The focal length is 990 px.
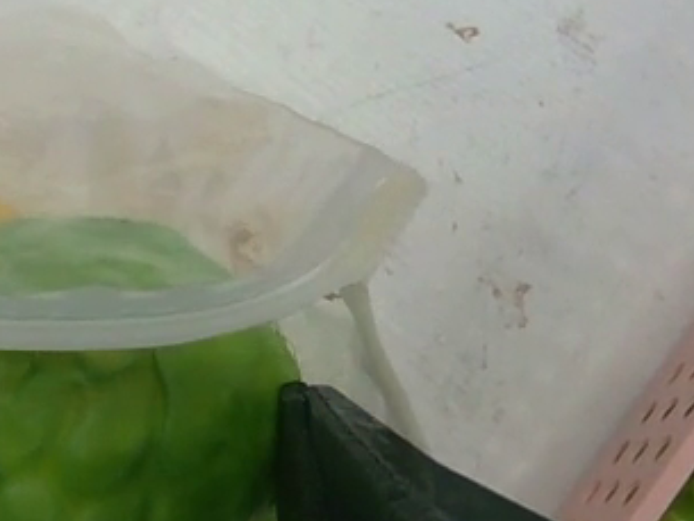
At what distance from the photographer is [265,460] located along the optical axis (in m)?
0.141

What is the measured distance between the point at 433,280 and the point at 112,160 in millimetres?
118

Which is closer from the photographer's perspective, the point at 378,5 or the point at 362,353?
the point at 362,353

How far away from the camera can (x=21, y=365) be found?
0.400 ft

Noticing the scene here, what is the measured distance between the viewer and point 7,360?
0.400ft

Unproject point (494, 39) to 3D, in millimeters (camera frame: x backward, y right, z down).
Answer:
(-372, 49, -78)

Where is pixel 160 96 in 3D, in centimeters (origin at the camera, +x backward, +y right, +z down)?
(-35.2, -6.7, -5.9)

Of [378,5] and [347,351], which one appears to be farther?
[378,5]

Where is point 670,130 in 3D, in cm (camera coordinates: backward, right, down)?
(-37.4, 10.6, -4.4)

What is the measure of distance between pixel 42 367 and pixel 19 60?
25.5 centimetres

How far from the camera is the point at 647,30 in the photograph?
38.0 cm

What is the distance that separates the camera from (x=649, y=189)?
14.52 inches

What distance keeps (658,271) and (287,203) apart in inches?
4.91

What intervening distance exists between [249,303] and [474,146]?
23.7 cm

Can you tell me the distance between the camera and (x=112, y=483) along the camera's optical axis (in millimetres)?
123

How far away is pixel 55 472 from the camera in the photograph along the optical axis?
12.0 centimetres

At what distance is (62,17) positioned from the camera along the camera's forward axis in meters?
0.353

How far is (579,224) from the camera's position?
1.193 feet

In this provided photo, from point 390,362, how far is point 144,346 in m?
0.224

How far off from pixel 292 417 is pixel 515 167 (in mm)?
242
